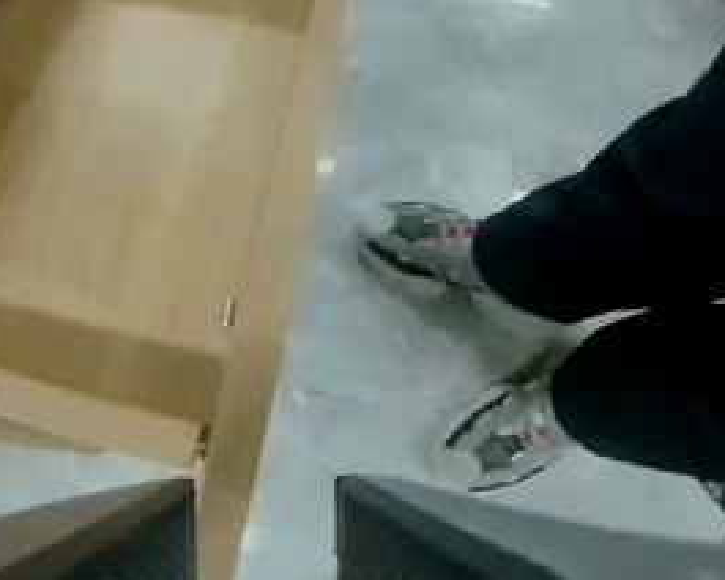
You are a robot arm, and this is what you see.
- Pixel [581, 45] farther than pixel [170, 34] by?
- 513 millimeters.
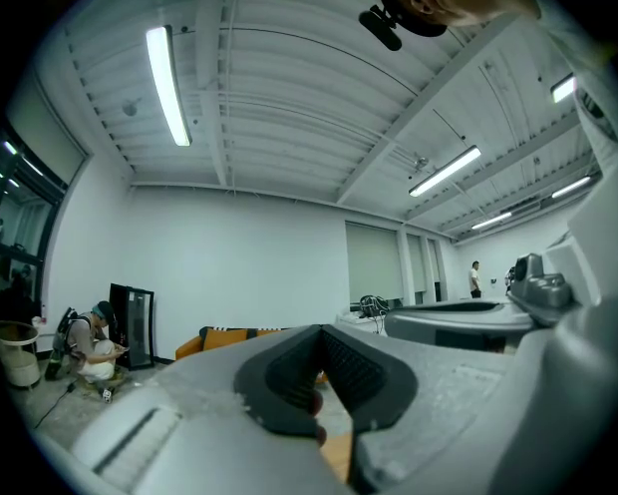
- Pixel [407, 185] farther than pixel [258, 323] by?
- 359 millimeters.
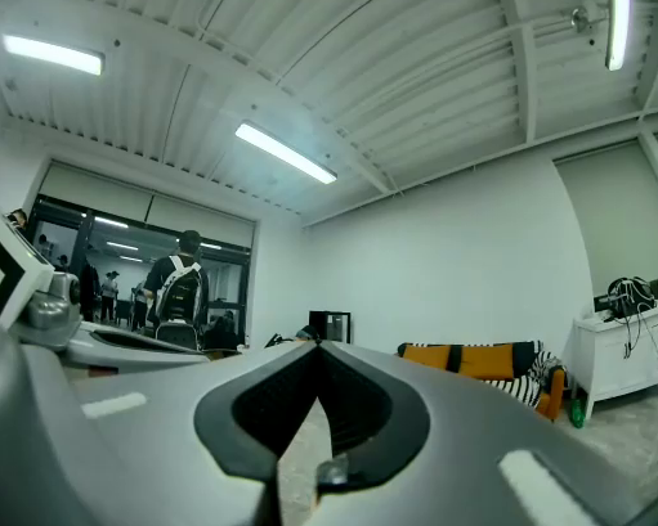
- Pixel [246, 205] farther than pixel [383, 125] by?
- 1322 millimeters.
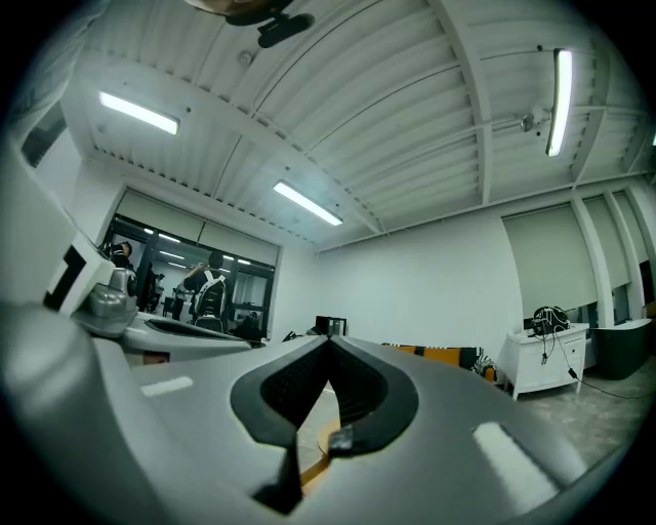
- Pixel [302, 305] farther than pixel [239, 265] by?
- 512 millimeters.
